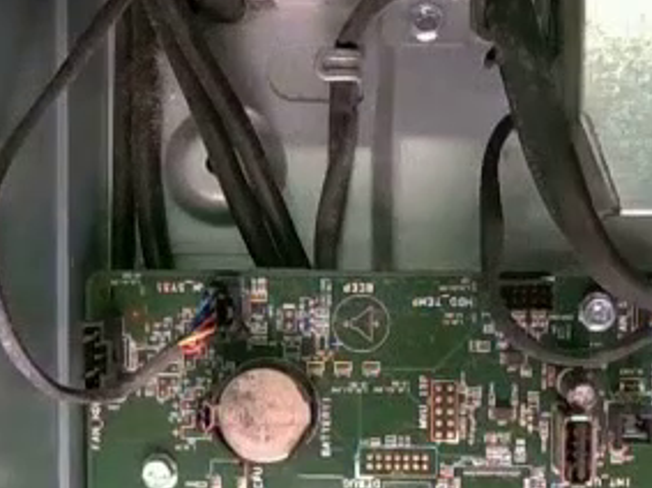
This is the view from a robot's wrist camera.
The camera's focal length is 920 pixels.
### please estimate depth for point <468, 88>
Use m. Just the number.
0.206

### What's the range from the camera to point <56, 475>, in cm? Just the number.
19.3

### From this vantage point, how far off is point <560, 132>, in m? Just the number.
0.118

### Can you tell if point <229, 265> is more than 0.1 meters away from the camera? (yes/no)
yes

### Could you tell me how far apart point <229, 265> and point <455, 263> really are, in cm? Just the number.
5.2

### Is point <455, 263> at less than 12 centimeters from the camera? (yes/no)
no

